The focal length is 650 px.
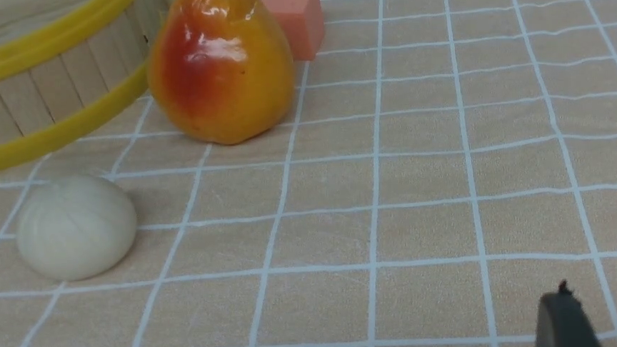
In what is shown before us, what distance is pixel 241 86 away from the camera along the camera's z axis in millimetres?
344

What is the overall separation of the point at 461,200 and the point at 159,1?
1.109ft

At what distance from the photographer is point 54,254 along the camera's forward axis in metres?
0.299

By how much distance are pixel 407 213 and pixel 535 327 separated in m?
0.083

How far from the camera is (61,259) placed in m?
0.300

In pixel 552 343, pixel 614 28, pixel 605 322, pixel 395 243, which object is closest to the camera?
pixel 552 343

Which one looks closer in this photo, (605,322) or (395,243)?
(605,322)

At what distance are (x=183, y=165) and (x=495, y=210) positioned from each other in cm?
17.4

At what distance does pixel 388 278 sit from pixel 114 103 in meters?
0.229

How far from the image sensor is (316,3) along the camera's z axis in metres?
0.426

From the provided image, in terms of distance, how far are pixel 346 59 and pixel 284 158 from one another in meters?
0.101

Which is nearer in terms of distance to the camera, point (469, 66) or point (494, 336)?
point (494, 336)

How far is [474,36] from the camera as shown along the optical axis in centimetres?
40.8

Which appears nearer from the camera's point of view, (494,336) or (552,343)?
(552,343)

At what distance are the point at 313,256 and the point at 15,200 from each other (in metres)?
0.184

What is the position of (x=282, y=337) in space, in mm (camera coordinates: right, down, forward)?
(-10, 66, 262)

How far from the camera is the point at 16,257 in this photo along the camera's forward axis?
0.339 m

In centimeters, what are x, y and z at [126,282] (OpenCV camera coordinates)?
(-8.3, 5.0, 30.7)

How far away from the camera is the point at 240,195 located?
33.6 cm

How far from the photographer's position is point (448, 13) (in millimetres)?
436

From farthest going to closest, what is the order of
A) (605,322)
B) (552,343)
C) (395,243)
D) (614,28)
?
(614,28)
(395,243)
(605,322)
(552,343)

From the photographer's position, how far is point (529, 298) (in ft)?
0.811

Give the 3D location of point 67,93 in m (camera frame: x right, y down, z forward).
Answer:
(-0.139, -0.047, 0.398)
